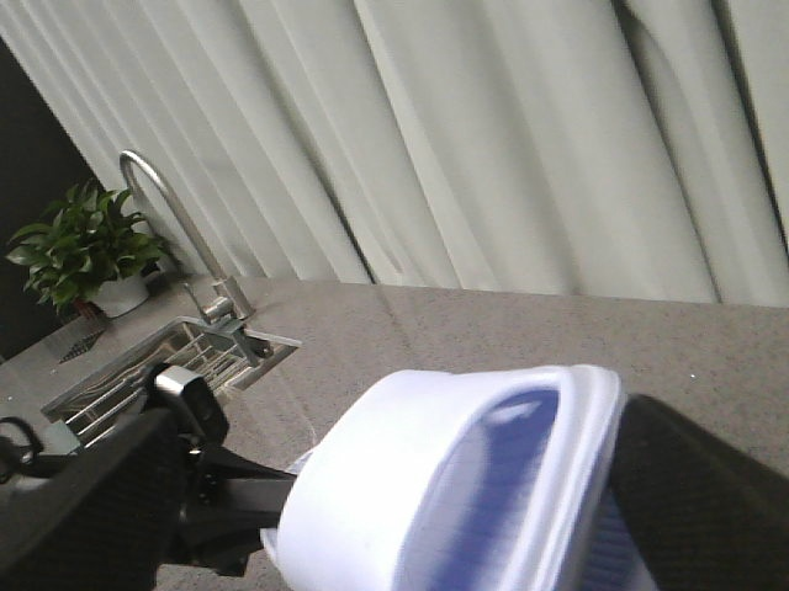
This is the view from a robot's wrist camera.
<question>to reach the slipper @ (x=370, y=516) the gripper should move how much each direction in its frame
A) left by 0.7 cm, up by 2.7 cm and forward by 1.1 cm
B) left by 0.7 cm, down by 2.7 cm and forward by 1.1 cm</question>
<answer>B</answer>
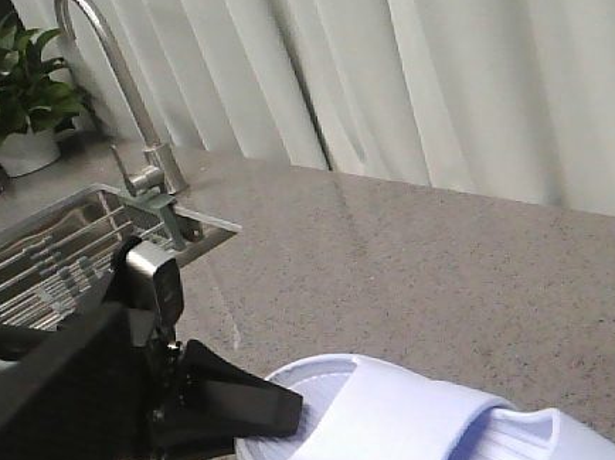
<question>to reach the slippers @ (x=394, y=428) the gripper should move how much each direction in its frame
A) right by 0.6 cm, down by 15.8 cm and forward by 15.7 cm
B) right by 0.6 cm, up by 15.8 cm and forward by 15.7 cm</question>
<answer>A</answer>
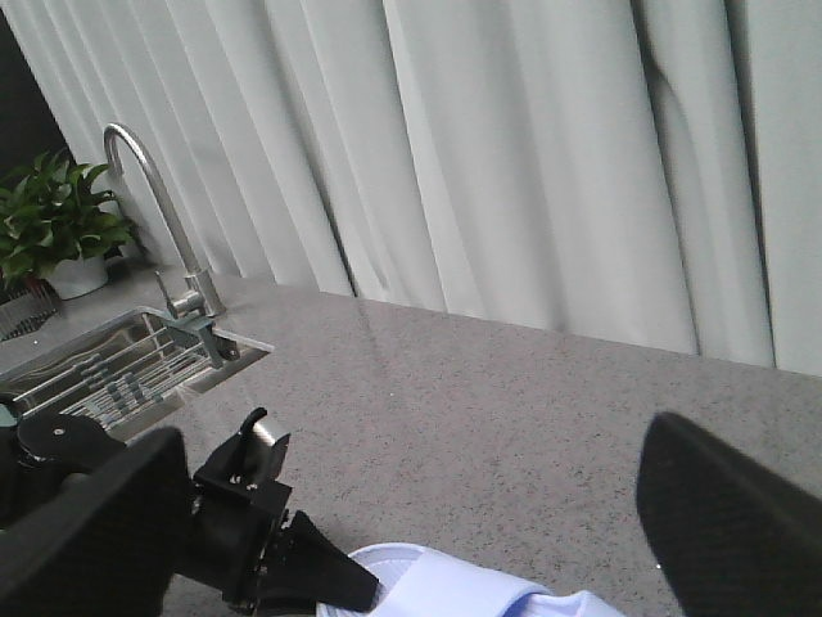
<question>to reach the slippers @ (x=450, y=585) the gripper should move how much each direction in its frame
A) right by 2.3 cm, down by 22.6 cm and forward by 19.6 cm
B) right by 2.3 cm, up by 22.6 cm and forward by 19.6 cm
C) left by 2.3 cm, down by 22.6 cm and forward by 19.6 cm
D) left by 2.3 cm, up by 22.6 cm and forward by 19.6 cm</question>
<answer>A</answer>
